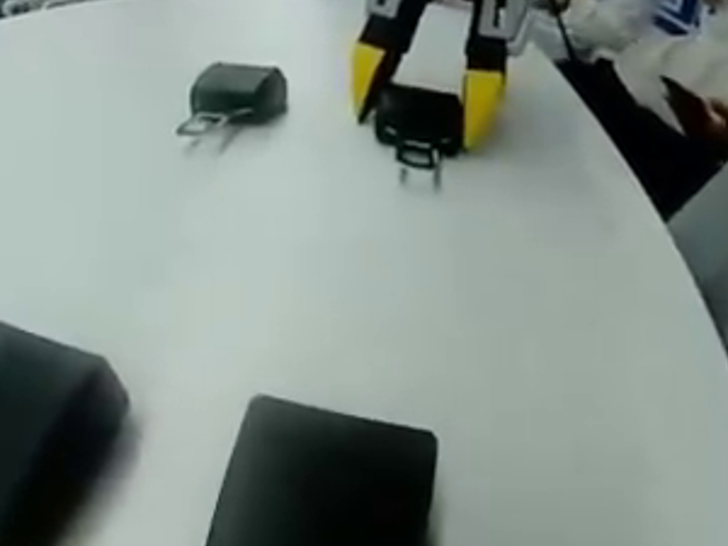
(1) Judging from the image, how far is point [586, 471] from point [471, 457] (mm)?
Solution: about 44 millimetres
(2) How far off is point [586, 471] from whoever took this picture (mm)?
Solution: about 157 millimetres
(3) Which of point [471, 457] and point [32, 23] is at the greater distance from the camera?
Solution: point [32, 23]
(4) What is the depth separation between point [229, 243] and point [595, 141], the farther of the two (mm)?
Solution: about 150 millimetres
(5) How far apart are point [314, 219] and point [229, 243] in real space, point to point (mm)?
Solution: about 41 millimetres
(6) Point [229, 112] vs point [314, 219], which is nearer the lens?
Solution: point [314, 219]
(7) Length of the straight line joining point [595, 141] and point [229, 112] (mm)?
Solution: about 267 millimetres
